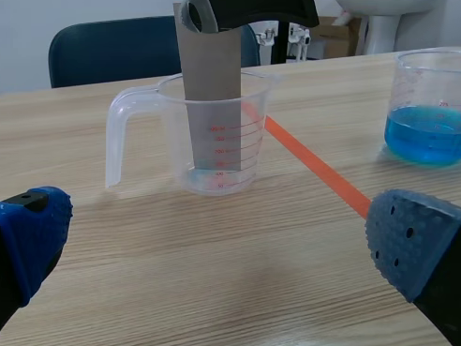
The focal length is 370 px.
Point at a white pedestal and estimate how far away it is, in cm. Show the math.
Position in the image: (381, 25)
Edge pixels: (368, 32), (395, 37)
Size in pixels = sqrt((395 - 368)^2 + (37 - 32)^2) = 27 px
True size: about 16.0 cm
Distance from the camera = focal length * true size / size in pixels = 370 * 16.0 / 27 = 219.3 cm
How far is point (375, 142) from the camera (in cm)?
38.7
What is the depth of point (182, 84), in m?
0.323
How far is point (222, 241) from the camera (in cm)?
26.4
